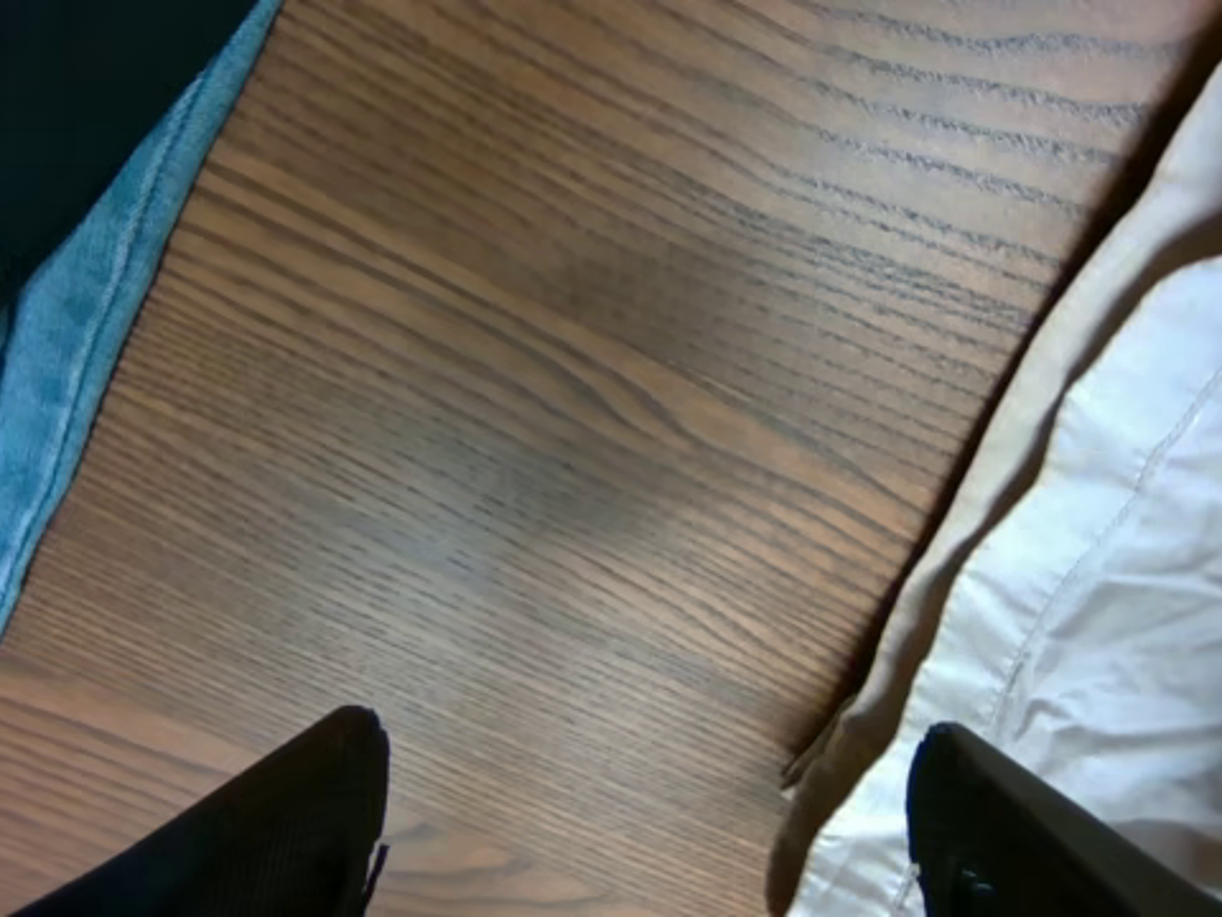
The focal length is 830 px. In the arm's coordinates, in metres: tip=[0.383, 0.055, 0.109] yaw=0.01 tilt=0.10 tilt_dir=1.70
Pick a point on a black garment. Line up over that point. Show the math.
Black garment: pixel (3, 92)
Going straight down, the gripper lands at: (658, 431)
Offset right in the picture ≈ -0.132 m
Offset up in the picture ≈ 0.074 m
Picture right, in the arm's axes = (cos(yaw), sin(yaw)) = (cos(0.01), sin(0.01)) = (1.000, 0.010)
Picture up, in the arm's axes = (-sin(yaw), cos(yaw)) = (-0.010, 1.000)
Move = offset right × picture right + offset up × picture up = -0.132 × (1.000, 0.010) + 0.074 × (-0.010, 1.000) = (-0.133, 0.073) m
New position = tip + move = (0.383, 0.055) + (-0.133, 0.073) = (0.250, 0.128) m
Distance to move = √((-0.133)² + 0.073²) = 0.152 m
Already lined up (within 0.02 m)? 0.152 ≥ 0.02, so no
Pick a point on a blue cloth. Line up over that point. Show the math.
Blue cloth: pixel (8, 408)
Going straight down, the gripper lands at: (658, 431)
Offset right in the picture ≈ -0.158 m
Offset up in the picture ≈ 0.006 m
Picture right, in the arm's axes = (cos(yaw), sin(yaw)) = (cos(0.01), sin(0.01)) = (1.000, 0.010)
Picture up, in the arm's axes = (-sin(yaw), cos(yaw)) = (-0.010, 1.000)
Move = offset right × picture right + offset up × picture up = -0.158 × (1.000, 0.010) + 0.006 × (-0.010, 1.000) = (-0.158, 0.004) m
New position = tip + move = (0.383, 0.055) + (-0.158, 0.004) = (0.225, 0.059) m
Distance to move = √((-0.158)² + 0.004²) = 0.158 m
Already lined up (within 0.02 m)? 0.158 ≥ 0.02, so no
